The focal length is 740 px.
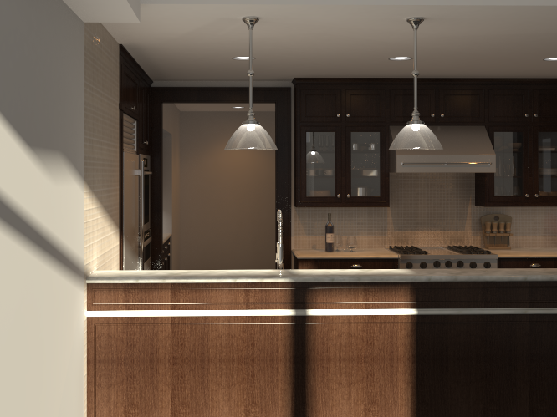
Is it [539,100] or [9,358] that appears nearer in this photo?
[9,358]

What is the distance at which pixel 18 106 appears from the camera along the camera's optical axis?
272cm

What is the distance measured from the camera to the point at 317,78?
23.3 ft

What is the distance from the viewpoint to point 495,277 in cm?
420

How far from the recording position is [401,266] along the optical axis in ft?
22.5

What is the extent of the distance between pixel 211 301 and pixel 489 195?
4.01 meters

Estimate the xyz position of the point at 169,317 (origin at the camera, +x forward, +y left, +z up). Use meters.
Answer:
(4.10, 0.60, -0.60)

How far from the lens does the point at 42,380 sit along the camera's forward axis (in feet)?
10.3

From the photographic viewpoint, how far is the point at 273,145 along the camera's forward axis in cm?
431

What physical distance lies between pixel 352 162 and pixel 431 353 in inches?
126

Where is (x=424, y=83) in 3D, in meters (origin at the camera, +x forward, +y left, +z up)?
(7.17, -1.41, 1.22)

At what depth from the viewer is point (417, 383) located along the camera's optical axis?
4.22 meters

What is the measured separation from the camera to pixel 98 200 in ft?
14.4

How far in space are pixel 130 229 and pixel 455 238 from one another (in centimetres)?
343

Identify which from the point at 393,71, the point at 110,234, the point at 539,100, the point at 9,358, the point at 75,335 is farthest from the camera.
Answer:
the point at 539,100

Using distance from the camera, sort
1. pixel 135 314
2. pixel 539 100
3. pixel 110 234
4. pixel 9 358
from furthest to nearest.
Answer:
pixel 539 100, pixel 110 234, pixel 135 314, pixel 9 358

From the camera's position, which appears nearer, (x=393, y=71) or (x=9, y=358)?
(x=9, y=358)

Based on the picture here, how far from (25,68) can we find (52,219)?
75cm

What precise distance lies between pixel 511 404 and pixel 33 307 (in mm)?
2714

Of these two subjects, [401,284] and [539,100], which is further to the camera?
[539,100]

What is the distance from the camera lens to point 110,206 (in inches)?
191

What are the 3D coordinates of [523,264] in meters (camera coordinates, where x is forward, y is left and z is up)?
(7.00, -2.27, -0.52)

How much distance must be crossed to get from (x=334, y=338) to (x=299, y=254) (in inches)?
110
